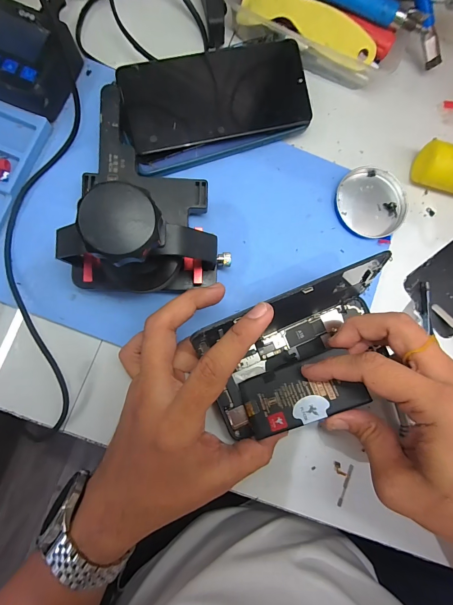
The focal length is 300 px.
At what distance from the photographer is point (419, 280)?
281 millimetres

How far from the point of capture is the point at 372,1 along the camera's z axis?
0.847ft

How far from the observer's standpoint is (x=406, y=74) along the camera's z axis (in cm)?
31.0

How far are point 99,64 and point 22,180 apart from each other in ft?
0.418

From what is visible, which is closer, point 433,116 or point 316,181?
point 316,181

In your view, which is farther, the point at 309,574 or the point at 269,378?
the point at 309,574

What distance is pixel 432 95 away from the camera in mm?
311

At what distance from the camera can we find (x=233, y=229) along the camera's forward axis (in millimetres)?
265

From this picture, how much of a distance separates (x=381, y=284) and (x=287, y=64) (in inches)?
8.30

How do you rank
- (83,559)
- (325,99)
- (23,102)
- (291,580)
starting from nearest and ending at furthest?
(83,559), (23,102), (291,580), (325,99)

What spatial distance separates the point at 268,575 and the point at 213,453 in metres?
0.155

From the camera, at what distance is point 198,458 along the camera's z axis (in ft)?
0.624

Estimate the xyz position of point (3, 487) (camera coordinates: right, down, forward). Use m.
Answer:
(-0.654, 0.542, 0.891)

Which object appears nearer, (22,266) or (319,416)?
(319,416)

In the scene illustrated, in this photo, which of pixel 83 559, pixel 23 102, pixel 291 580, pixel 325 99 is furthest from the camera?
pixel 325 99

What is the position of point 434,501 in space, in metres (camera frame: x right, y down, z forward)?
(0.113, 0.108, 0.165)

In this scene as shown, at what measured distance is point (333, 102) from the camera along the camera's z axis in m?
0.298

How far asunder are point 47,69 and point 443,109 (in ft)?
1.205

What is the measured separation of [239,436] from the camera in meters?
0.240

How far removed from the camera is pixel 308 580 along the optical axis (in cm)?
26.2

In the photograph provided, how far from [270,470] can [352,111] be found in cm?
34.4

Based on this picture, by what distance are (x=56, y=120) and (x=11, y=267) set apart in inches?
5.19

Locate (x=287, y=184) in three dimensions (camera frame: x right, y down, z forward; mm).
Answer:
(56, -107, 275)
